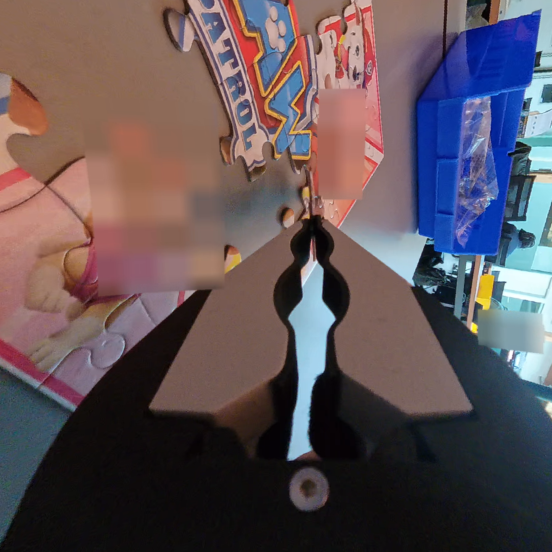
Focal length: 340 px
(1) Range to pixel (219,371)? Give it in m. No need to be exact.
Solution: ~0.07 m
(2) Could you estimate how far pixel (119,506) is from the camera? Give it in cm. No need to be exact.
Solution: ~5 cm
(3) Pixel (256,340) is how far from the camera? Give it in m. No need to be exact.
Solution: ~0.08 m
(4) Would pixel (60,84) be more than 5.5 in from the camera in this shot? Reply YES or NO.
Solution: NO
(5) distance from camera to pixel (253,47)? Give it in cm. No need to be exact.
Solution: ~13 cm
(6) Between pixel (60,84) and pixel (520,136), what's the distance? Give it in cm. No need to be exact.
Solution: ~507 cm
